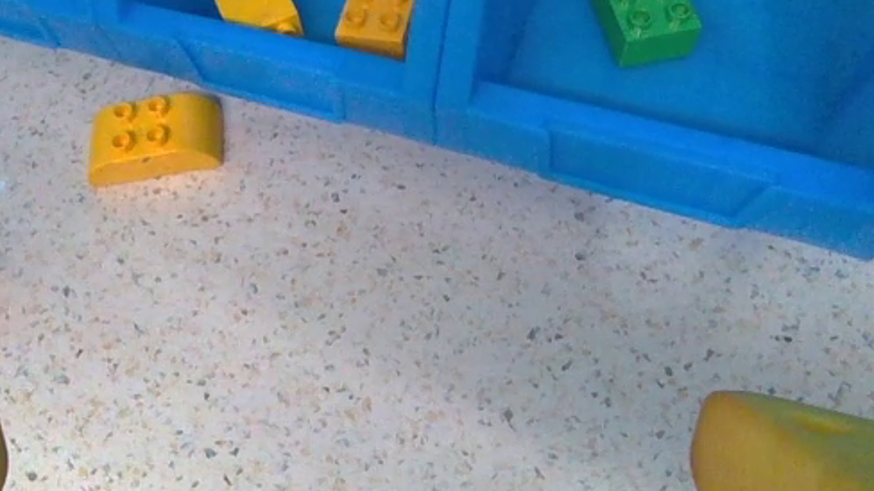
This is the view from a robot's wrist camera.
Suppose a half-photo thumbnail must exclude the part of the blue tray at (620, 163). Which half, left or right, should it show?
left
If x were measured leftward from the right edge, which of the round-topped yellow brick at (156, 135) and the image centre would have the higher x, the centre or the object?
the object
